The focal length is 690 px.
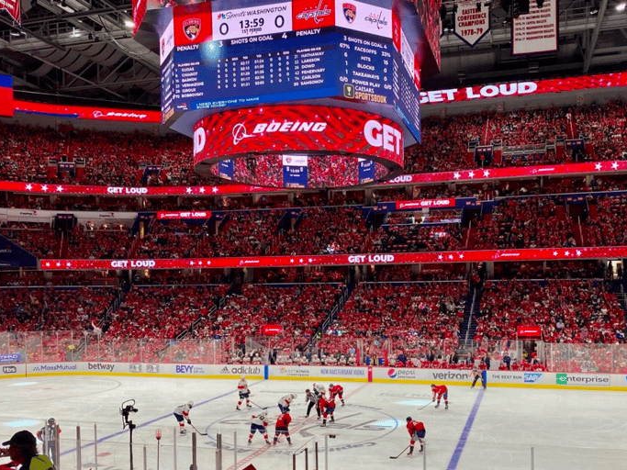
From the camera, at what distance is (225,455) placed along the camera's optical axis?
18.1 meters

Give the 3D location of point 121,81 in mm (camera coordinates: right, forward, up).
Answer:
(-12277, 44497, 9840)

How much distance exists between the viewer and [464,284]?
4087 cm

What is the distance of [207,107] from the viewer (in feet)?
56.8

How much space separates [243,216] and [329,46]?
33.2 metres

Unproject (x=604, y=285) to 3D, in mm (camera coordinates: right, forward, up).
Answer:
(15792, 37542, -2715)

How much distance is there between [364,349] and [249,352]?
5.89 metres

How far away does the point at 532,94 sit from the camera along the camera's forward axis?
144 ft

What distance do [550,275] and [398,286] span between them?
29.5 ft

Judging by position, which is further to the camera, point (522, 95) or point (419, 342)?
point (522, 95)

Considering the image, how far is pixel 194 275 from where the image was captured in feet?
160

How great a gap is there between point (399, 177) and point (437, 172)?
2.39 metres

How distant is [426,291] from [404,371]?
30.6 ft

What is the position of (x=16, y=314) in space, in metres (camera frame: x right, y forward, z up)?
(-18.04, 42.35, -4.83)

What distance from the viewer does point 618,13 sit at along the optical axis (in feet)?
111

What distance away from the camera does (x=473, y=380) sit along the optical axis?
30.6 meters

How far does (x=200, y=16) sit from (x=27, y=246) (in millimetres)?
33632

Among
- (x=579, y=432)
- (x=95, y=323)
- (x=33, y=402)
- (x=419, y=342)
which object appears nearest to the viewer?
(x=579, y=432)

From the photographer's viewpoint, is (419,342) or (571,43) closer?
(419,342)

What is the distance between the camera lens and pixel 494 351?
31004 mm

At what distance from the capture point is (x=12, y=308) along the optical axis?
42.9m

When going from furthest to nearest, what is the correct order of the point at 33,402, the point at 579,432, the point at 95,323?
1. the point at 95,323
2. the point at 33,402
3. the point at 579,432

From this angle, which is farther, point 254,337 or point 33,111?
point 33,111
